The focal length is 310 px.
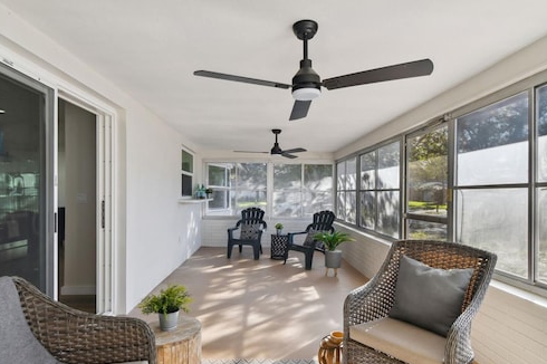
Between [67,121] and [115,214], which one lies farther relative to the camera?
[67,121]

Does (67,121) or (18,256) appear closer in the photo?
(18,256)

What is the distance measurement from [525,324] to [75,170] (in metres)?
4.59

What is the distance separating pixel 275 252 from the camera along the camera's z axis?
19.2 feet

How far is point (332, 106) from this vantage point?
3.64 metres

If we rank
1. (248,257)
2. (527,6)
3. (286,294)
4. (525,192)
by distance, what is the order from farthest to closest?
(248,257) > (286,294) > (525,192) > (527,6)

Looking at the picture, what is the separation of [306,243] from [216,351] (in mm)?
3182

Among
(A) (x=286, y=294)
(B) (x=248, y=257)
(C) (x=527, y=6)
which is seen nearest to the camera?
(C) (x=527, y=6)

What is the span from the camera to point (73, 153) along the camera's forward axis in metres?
3.80

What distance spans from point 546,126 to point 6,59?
135 inches

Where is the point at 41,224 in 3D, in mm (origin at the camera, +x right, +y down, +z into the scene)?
(-1605, 305, 2115)

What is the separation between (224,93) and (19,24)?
1.66 metres

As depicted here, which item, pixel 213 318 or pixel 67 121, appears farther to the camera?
pixel 67 121

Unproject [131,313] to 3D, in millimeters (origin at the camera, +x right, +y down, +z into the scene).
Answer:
(-1475, 1367, 3097)

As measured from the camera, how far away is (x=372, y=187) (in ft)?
16.9

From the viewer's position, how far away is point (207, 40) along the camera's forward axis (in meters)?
2.12

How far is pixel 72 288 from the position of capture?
3.78 m

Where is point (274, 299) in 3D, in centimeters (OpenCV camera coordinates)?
(1, 142, 357)

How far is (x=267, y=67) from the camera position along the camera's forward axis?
254 cm

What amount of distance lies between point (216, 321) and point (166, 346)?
150 centimetres

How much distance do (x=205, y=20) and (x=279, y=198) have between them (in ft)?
19.2

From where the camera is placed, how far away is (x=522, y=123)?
2.25m

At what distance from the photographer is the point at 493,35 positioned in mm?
1989
